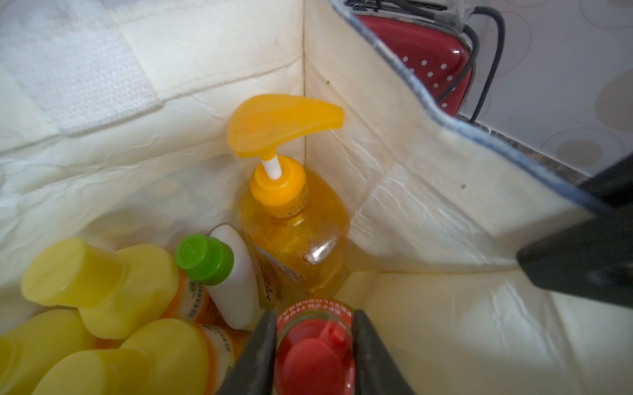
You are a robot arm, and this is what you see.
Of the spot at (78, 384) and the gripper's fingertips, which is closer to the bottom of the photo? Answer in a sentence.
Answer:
The spot at (78, 384) is closer to the bottom edge than the gripper's fingertips.
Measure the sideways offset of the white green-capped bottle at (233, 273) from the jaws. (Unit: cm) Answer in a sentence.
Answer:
To line the gripper up with the white green-capped bottle at (233, 273), it needs to move 6.0 centimeters to the left.
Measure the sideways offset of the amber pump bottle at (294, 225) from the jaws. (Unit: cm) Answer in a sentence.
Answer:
To line the gripper up with the amber pump bottle at (294, 225), it needs to move 1.3 centimeters to the left.
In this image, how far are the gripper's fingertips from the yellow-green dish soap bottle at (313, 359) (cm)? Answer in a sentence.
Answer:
The gap from the gripper tips to the yellow-green dish soap bottle at (313, 359) is around 1.9 centimeters.
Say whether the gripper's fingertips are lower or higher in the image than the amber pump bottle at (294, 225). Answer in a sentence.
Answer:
In the image, the gripper's fingertips appear lower than the amber pump bottle at (294, 225).
